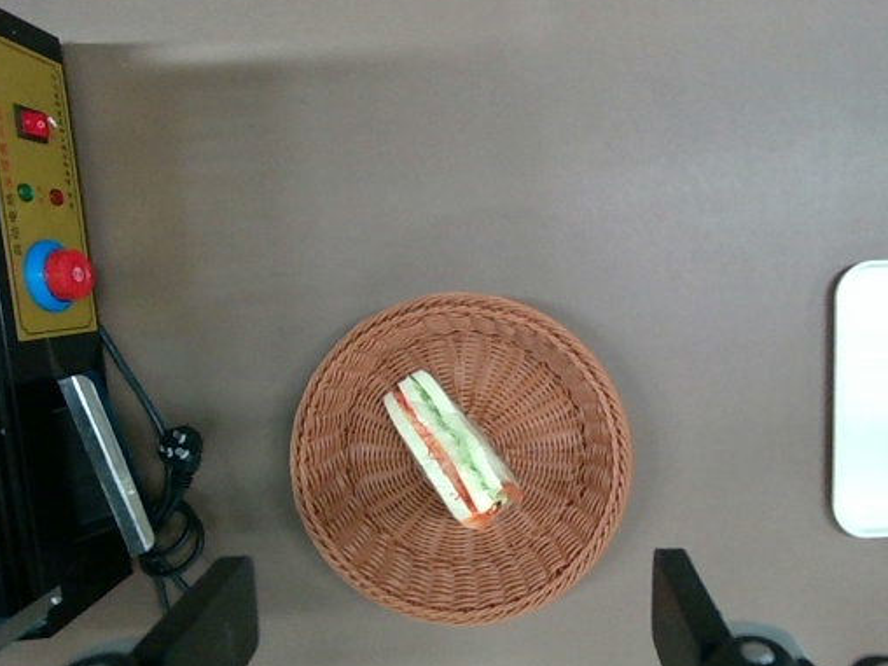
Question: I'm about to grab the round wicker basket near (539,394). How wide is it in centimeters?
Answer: 28.9 centimeters.

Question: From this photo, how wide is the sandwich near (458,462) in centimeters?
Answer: 5.5 centimeters.

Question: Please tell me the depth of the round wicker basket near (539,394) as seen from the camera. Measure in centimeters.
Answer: 62.3 centimeters.

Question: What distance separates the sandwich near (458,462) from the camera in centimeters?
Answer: 53.6 centimeters.

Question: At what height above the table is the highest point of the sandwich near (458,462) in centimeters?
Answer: 12.2 centimeters.

